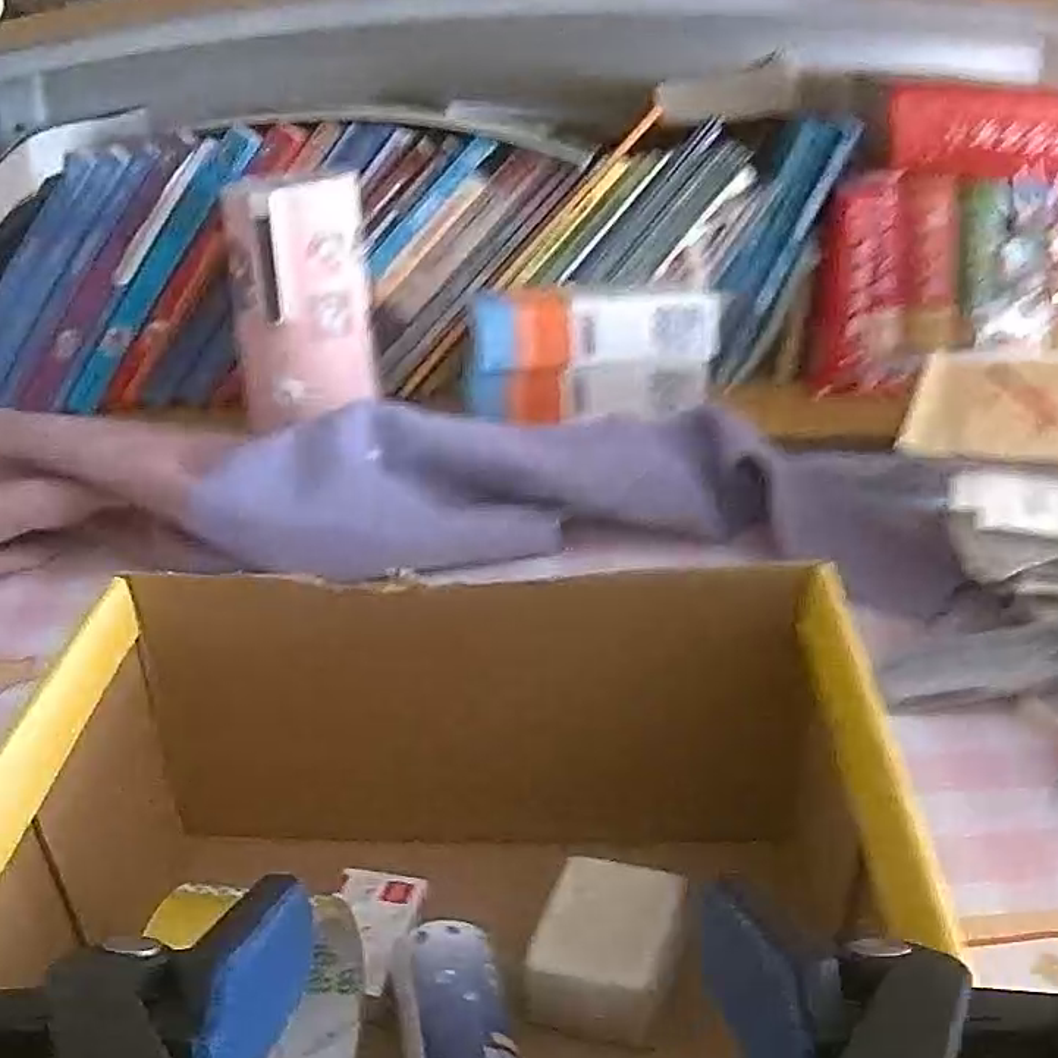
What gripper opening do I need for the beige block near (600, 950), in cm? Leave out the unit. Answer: 4.6
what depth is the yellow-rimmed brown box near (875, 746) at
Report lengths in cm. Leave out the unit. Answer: 26.5
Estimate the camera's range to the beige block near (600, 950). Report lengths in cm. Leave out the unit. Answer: 32.3
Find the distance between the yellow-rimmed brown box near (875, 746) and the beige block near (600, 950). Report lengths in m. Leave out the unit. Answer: 0.110
